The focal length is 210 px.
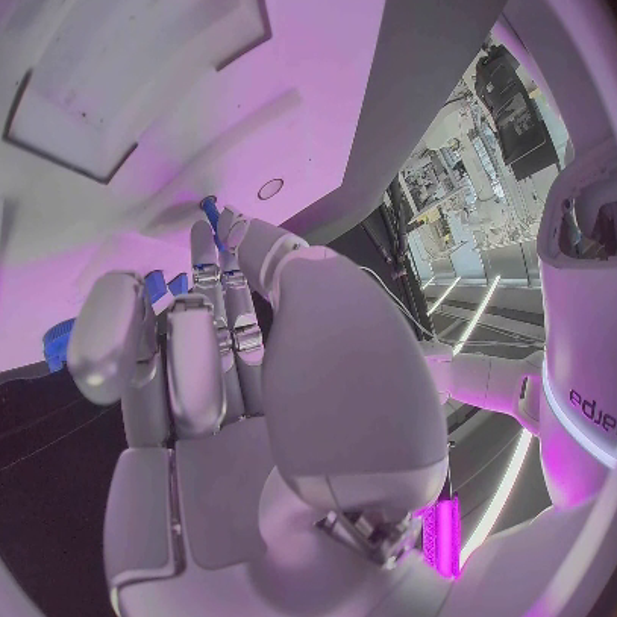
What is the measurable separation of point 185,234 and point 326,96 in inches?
4.75

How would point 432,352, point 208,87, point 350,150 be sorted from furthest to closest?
point 432,352 > point 350,150 > point 208,87

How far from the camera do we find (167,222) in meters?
0.104

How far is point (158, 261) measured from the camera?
0.438 ft

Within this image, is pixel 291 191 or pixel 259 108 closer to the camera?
pixel 259 108

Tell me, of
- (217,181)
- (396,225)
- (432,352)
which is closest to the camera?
(217,181)

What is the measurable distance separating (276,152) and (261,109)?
3.7cm

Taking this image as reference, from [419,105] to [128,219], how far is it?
0.263 metres

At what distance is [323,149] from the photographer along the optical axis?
14.5 centimetres

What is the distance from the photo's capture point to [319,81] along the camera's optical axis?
0.265 feet

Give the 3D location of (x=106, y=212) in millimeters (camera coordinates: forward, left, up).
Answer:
(64, 97, 37)

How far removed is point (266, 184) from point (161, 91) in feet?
0.347

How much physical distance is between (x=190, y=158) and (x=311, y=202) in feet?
0.598

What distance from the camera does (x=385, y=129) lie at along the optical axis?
172mm

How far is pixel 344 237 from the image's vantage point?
683 mm

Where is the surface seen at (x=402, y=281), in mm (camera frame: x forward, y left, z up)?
(703, -339, 75)

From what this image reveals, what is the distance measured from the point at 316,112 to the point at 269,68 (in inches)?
1.91

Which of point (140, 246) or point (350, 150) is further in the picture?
point (350, 150)

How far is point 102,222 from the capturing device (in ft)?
0.217

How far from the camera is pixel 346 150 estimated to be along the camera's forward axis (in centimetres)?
17.0

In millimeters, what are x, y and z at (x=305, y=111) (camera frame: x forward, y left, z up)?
(97, -1, 90)

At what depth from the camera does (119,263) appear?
101 millimetres

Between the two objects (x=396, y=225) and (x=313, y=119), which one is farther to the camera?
(x=396, y=225)
